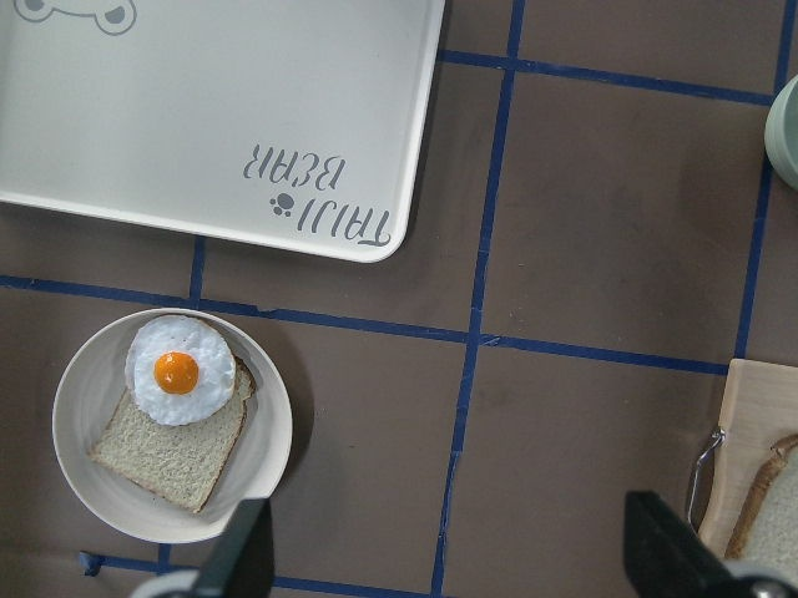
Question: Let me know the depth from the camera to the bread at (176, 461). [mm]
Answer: 487 mm

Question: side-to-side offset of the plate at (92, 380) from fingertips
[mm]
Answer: left by 274 mm

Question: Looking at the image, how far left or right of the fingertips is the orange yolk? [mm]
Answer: left by 194 mm

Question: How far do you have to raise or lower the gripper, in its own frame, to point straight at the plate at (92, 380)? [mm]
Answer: down by 48 mm

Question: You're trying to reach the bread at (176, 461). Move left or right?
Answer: left

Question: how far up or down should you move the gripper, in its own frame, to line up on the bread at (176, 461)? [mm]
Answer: down by 115 mm

